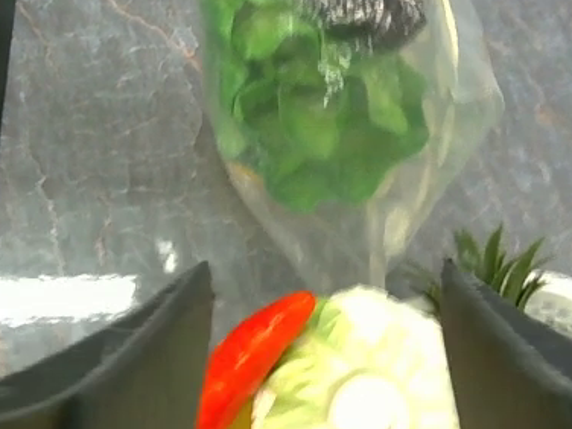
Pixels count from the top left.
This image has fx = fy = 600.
What is the depth value of the spot at pixel column 12, row 405? Roughly is fine.
Approximately 74 millimetres.

What's the depth of the spot at pixel column 571, row 341 in this frame? Roughly is fine.
Approximately 93 millimetres.

The spot at pixel column 332, row 160 is how far from the camera? Roughly is fine.
Approximately 258 millimetres.

